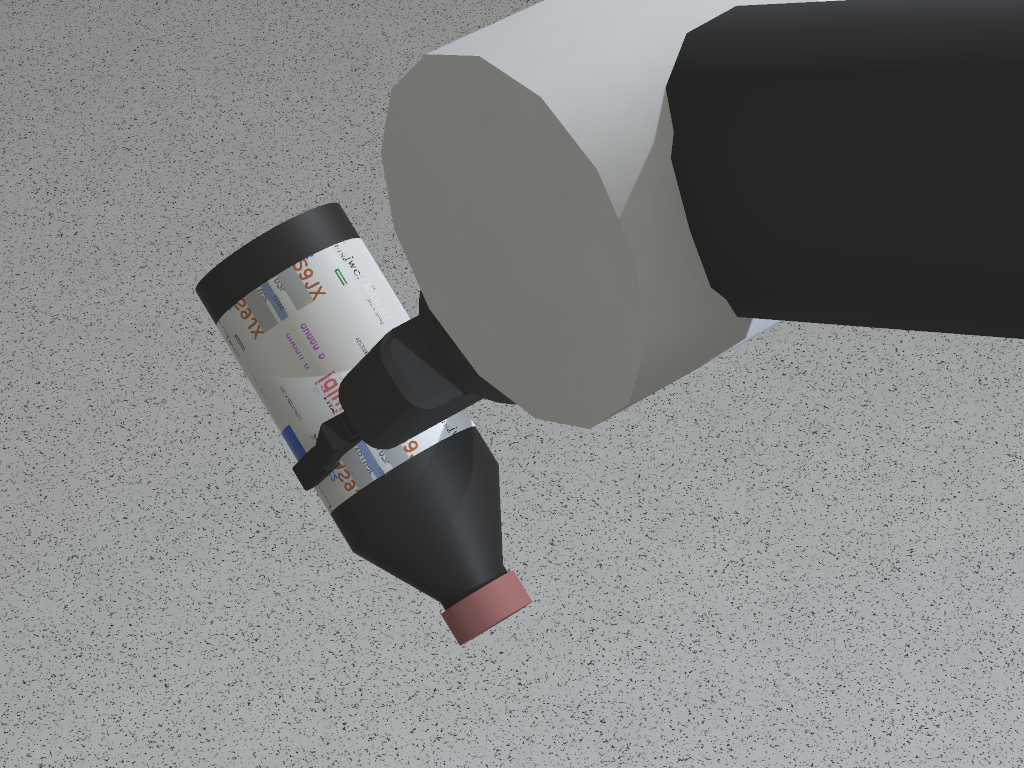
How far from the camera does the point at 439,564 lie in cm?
101.0

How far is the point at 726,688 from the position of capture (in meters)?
2.15

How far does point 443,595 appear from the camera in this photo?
1.02 m

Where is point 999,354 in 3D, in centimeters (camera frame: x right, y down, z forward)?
(41.4, -2.5, 246.1)

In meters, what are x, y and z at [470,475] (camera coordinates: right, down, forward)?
(-0.014, 0.032, 1.007)

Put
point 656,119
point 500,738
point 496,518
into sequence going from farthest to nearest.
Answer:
point 500,738 > point 496,518 > point 656,119

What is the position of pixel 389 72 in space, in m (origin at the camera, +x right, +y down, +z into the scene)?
(-0.118, -0.301, 2.796)

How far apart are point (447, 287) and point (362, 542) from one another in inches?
8.79

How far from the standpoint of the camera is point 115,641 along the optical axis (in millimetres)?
2192

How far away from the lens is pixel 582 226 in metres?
0.74

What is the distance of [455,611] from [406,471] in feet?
0.18

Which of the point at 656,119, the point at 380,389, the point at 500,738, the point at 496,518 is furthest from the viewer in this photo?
the point at 500,738

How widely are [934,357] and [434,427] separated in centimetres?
150.2

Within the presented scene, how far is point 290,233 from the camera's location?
1011mm

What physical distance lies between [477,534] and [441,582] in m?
0.02

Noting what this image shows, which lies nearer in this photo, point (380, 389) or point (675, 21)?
point (675, 21)

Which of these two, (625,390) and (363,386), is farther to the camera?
(363,386)

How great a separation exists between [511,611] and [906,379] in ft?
4.80

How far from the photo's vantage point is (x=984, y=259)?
2.169ft

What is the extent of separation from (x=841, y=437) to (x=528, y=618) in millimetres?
335

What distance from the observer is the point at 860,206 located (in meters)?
0.69

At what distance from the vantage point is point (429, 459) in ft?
3.29
